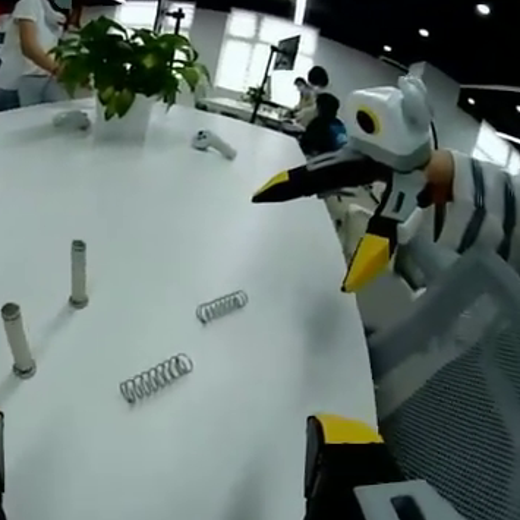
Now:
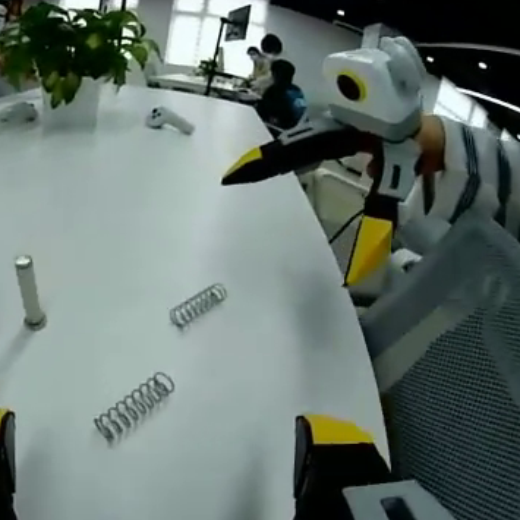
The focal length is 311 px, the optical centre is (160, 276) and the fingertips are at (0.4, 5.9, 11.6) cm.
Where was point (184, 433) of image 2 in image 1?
[196, 408]
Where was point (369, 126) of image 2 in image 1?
[382, 157]
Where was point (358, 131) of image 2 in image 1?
[373, 161]
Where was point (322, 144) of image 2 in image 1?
[343, 172]
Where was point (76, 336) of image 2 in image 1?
[113, 319]
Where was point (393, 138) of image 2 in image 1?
[401, 168]
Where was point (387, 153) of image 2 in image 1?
[395, 181]
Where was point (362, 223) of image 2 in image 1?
[363, 239]
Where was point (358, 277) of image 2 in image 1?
[355, 284]
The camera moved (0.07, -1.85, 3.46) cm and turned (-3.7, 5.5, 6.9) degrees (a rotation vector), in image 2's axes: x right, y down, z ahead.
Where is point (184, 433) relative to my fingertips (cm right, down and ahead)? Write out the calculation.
Same point in image 1: (196, 408)
Lens distortion: too large to triangulate
Estimated depth ≈ 16.6 cm
Right of the camera ≈ 1.4 cm
Down from the camera ≈ 9.2 cm
From the fingertips = (right, down, depth) − fingertips = (1.4, 9.2, 16.6) − (0.4, 5.9, 11.6) = (1.0, 3.3, 5.0) cm
Would closing now pinch that exact spot? no
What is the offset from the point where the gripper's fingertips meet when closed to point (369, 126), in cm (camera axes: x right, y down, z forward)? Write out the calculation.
Same point in image 1: (382, 157)
Lens distortion: too large to triangulate
Estimated depth ≈ 18.2 cm
Right of the camera ≈ 16.5 cm
Down from the camera ≈ -11.8 cm
From the fingertips = (right, down, depth) − fingertips = (16.5, -11.8, 18.2) − (0.4, 5.9, 11.6) = (16.1, -17.7, 6.6) cm
Would closing now pinch that exact spot? no
